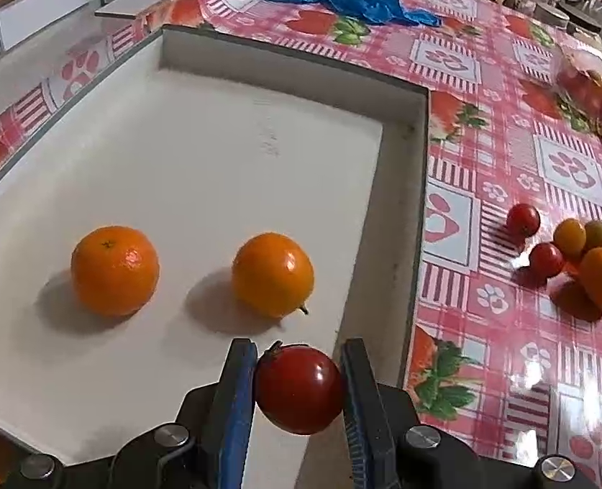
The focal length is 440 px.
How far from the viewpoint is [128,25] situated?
0.979 feet

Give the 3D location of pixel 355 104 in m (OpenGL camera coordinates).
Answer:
(0.040, 0.103, -0.314)

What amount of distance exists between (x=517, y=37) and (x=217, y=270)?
0.568m

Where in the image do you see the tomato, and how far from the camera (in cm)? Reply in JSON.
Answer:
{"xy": [301, 389], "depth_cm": 10.8}

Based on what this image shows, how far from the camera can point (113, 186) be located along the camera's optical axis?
238 mm

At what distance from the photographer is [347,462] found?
0.532 ft

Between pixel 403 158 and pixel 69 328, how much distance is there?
0.748 feet

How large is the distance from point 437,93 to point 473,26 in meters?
0.253

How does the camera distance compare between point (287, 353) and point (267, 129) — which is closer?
point (287, 353)

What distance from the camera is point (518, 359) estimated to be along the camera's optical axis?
204mm

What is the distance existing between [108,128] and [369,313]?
20.4 cm

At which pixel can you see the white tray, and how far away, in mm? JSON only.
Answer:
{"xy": [180, 178], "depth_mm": 248}

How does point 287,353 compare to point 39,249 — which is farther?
point 39,249

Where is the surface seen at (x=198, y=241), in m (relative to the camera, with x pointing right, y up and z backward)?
(-0.052, 0.001, -0.221)

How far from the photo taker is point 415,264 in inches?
7.63

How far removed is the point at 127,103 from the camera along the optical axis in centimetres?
28.6

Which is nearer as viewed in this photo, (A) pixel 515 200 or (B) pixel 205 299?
(B) pixel 205 299

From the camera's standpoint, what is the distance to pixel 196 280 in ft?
0.677

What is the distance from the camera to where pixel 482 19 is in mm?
554
